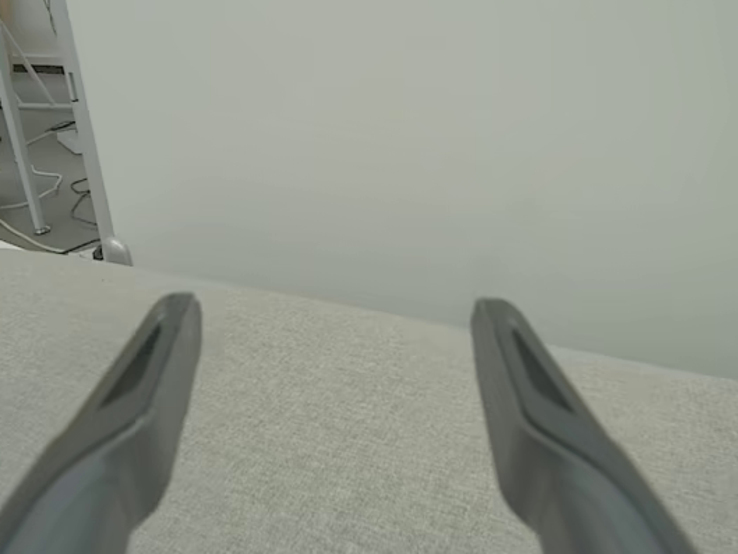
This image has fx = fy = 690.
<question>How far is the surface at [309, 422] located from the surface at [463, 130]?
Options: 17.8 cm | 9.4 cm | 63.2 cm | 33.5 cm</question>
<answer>33.5 cm</answer>
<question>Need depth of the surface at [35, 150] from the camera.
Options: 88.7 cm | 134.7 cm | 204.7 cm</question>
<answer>204.7 cm</answer>
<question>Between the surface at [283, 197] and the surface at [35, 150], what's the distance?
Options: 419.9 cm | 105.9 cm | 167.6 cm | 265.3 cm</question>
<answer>167.6 cm</answer>
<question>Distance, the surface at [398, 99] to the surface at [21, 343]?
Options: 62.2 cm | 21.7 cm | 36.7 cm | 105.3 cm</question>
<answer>36.7 cm</answer>
